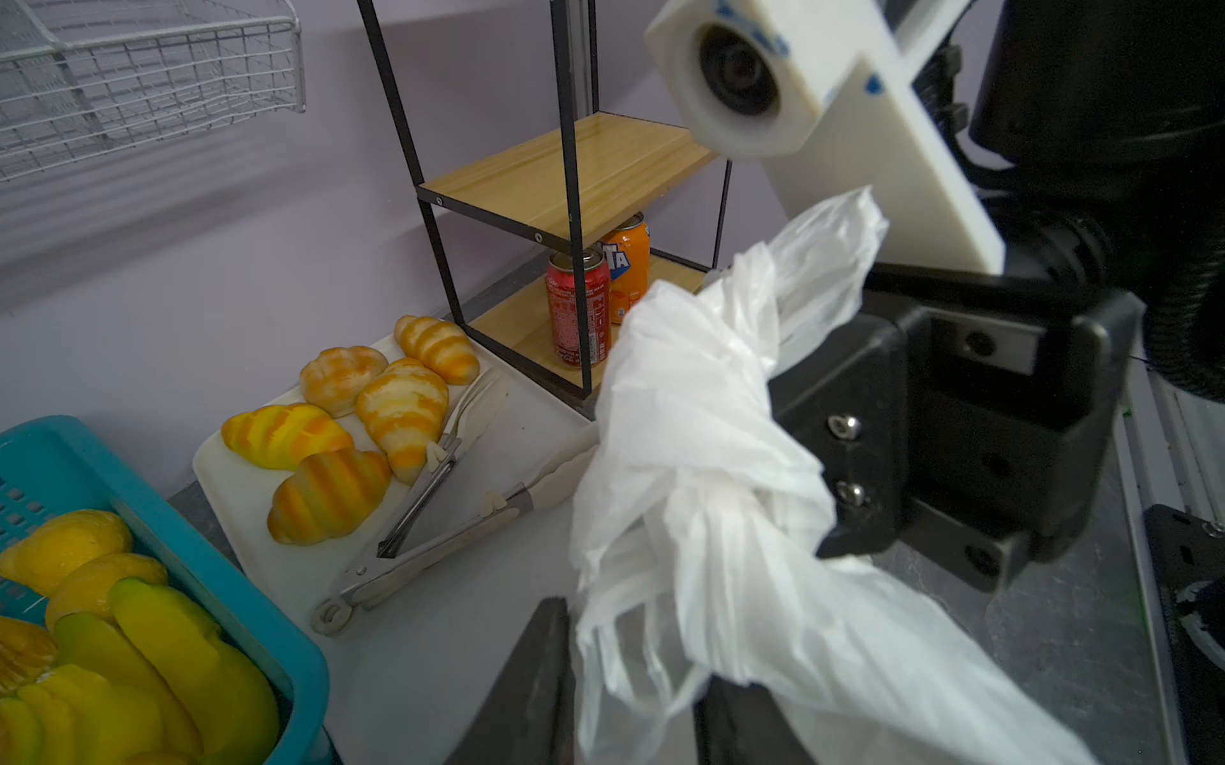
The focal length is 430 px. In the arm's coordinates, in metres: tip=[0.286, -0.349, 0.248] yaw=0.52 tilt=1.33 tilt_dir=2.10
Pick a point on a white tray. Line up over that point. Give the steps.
White tray: pixel (265, 569)
Where the gripper would land: below the image
Offset right in the image ~ -0.280 m
Offset up in the image ~ 0.126 m
Image right, in the arm's axes = (cos(yaw), sin(yaw)) = (cos(0.52), sin(0.52)) = (0.868, 0.497)
Image up, in the arm's axes = (-sin(yaw), cos(yaw)) = (-0.497, 0.868)
Move = offset right * image right + offset up * image up = -0.280 * (0.868, 0.497) + 0.126 * (-0.497, 0.868) = (-0.306, -0.030) m
New position = tip + move = (0.286, -0.349) + (-0.306, -0.030) = (-0.020, -0.379) m
Distance to move = sqrt((-0.306)**2 + (-0.030)**2) = 0.307 m
Already lined up (within 0.02 m)? 0.307 >= 0.02, so no
